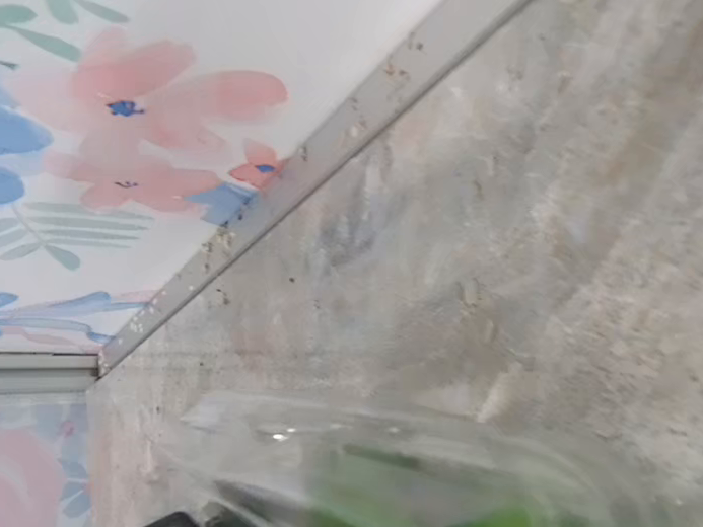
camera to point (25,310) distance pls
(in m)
0.539

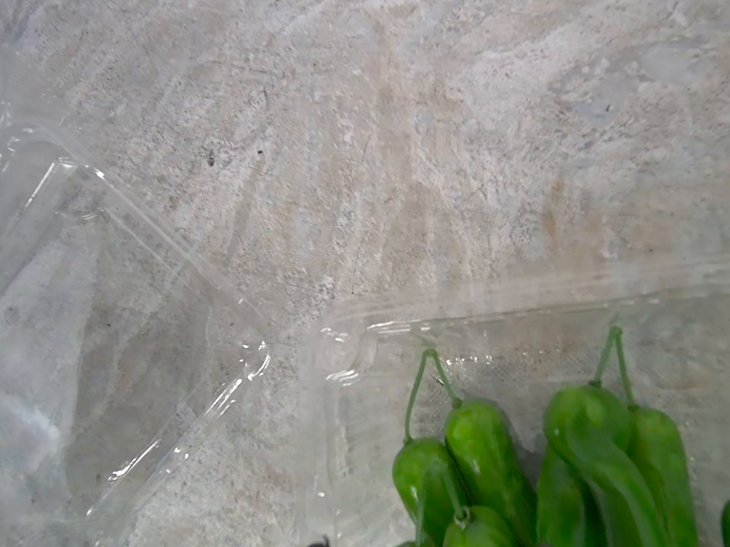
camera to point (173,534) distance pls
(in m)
0.213

